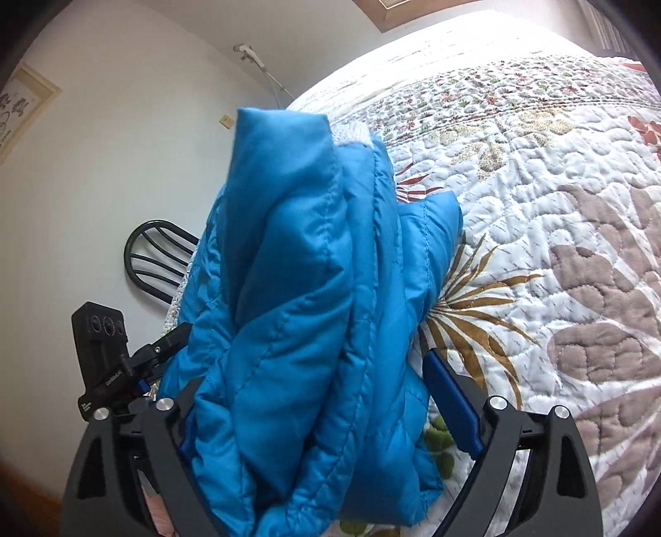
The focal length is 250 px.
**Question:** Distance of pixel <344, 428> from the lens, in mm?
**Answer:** 68

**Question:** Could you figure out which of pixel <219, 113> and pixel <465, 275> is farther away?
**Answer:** pixel <219, 113>

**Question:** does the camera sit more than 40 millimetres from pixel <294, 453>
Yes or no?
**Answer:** yes

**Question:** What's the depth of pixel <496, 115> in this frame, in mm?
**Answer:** 158

